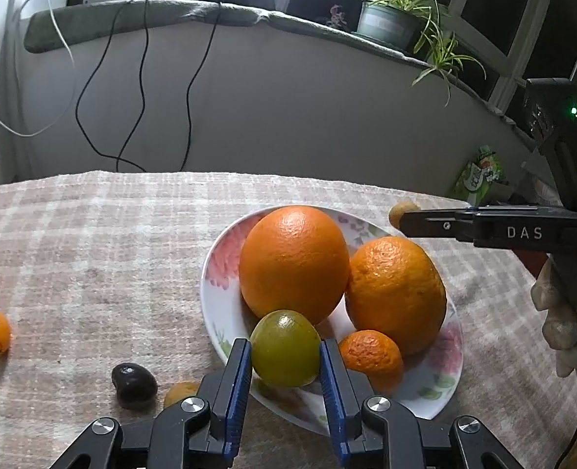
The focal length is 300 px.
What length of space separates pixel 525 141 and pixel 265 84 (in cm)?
96.5

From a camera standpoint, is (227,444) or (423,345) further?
(423,345)

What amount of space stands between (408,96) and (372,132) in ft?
0.417

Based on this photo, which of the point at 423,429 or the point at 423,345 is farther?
the point at 423,345

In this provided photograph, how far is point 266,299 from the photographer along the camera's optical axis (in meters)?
0.148

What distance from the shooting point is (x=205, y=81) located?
46.9cm

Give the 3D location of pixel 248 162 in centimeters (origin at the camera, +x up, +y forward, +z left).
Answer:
(15.2, 61.8, 8.4)

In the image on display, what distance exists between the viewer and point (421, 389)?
146mm

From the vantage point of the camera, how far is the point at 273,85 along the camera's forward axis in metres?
0.517

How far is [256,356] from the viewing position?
0.111 meters

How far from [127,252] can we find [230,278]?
0.089 metres

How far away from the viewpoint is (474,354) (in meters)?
0.203

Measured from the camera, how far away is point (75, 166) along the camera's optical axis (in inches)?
17.98

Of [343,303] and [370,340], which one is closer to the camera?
[370,340]

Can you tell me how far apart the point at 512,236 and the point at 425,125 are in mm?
674

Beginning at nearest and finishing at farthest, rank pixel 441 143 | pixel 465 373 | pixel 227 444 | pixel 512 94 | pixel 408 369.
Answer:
1. pixel 227 444
2. pixel 408 369
3. pixel 465 373
4. pixel 441 143
5. pixel 512 94

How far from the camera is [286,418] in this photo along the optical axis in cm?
11.1

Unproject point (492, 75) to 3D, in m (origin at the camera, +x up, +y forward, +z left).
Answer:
(1.111, 1.465, -1.337)

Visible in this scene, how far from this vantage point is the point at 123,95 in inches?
16.42

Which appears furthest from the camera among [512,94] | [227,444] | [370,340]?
[512,94]

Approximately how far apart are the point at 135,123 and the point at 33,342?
44.2cm

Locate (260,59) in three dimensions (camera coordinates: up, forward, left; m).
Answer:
(0.318, 0.476, 0.048)

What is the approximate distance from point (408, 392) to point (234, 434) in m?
0.119
